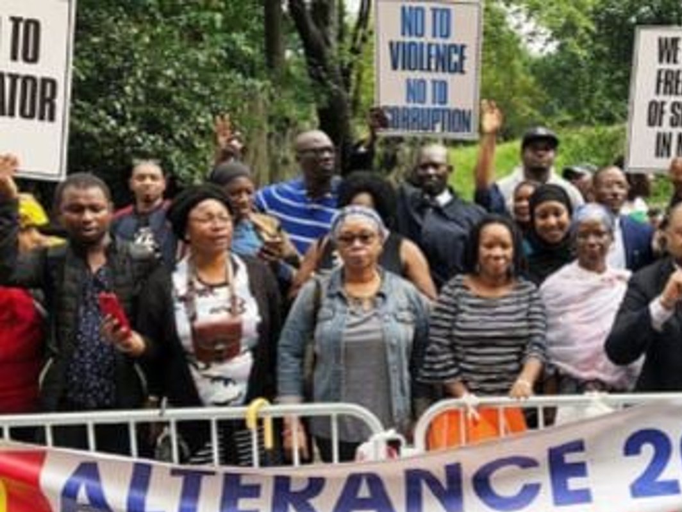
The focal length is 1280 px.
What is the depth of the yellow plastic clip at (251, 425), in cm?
489.5
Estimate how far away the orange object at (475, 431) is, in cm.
500.8
